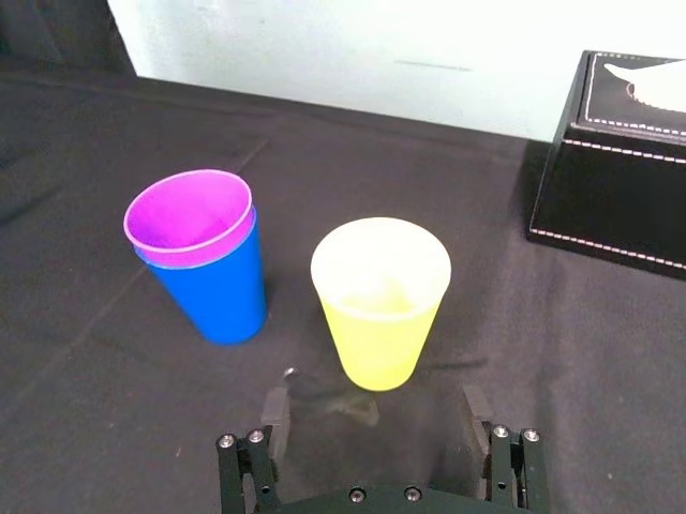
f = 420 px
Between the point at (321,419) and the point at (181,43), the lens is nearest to the point at (321,419).
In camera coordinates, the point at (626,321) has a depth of 26.5 cm.
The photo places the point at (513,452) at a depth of 14.8 cm.
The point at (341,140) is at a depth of 42.7 cm.
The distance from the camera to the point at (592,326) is 26.4 cm.
